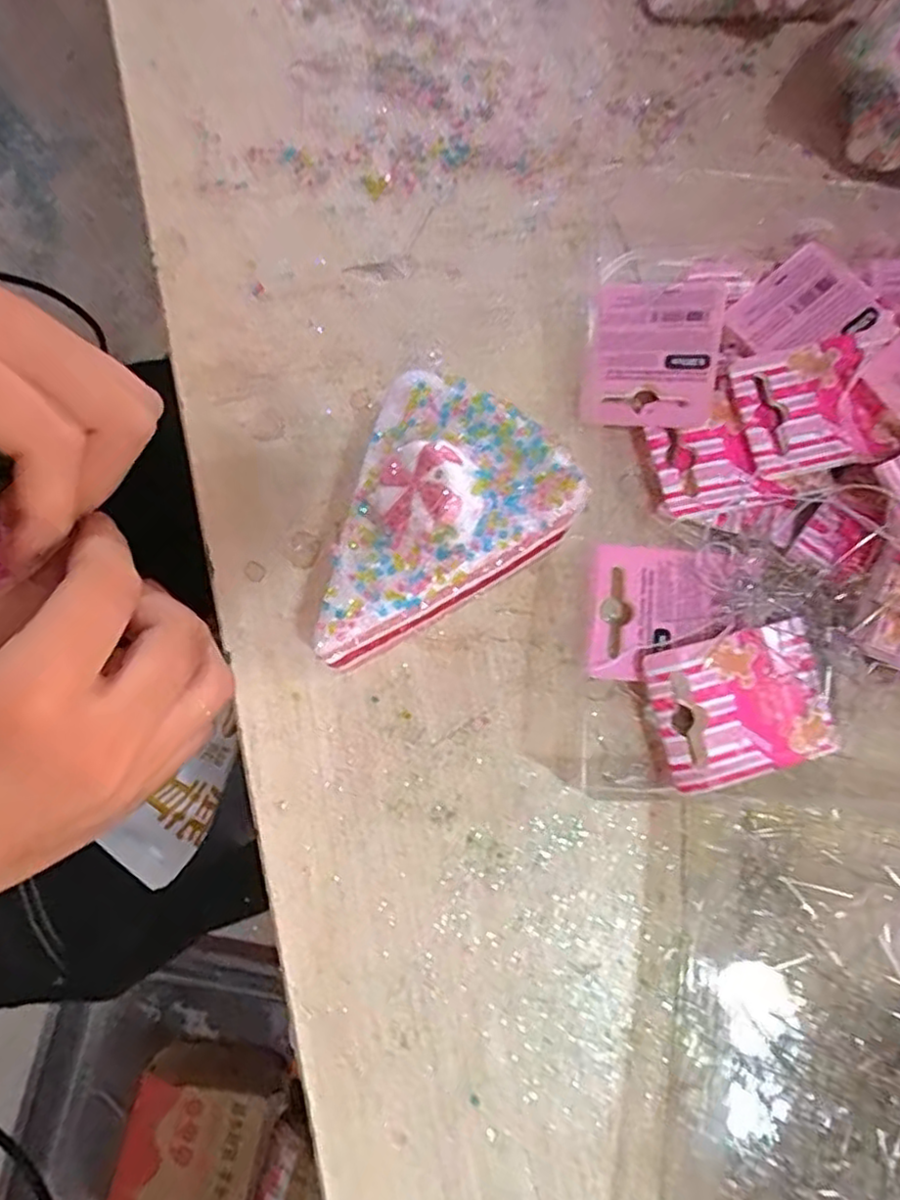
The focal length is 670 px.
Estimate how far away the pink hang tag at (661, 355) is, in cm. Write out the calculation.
Edges: (652, 284), (652, 428)
Physical span ≈ 5.2 cm
Apparent span = 428 - 284 = 144 px
Distance from the camera = focal length × physical span / apparent span = 670 × 5.2 / 144 = 24.2 cm
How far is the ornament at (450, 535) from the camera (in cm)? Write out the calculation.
Edges: (437, 373), (344, 667)
Physical span ≈ 9.2 cm
Apparent span = √((437 - 344)² + (667 - 373)²) = 308 px
Distance from the camera = focal length × physical span / apparent span = 670 × 9.2 / 308 = 20.0 cm
